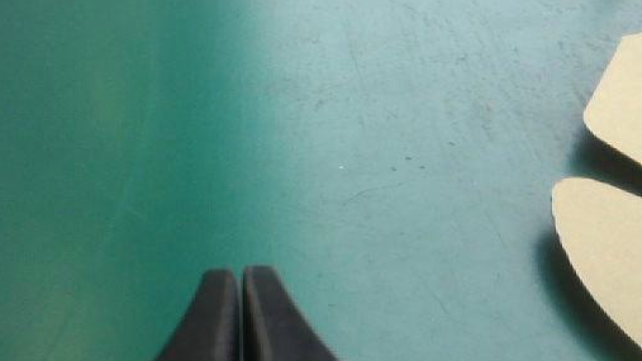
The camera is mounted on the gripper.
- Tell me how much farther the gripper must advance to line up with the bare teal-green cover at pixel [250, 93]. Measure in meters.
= 0.320
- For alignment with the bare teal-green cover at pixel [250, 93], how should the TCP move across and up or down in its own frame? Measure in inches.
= right 0.6, then down 1.8
